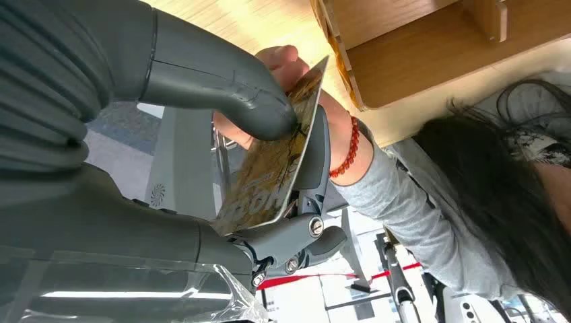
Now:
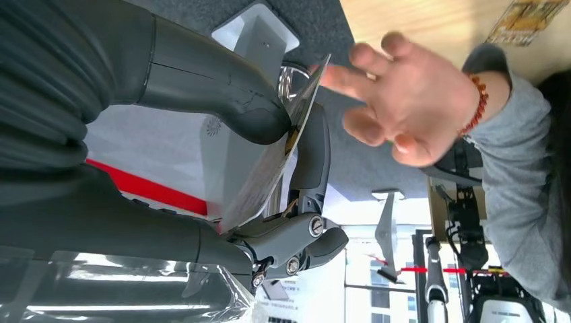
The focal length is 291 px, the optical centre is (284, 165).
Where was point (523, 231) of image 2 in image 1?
[429, 233]
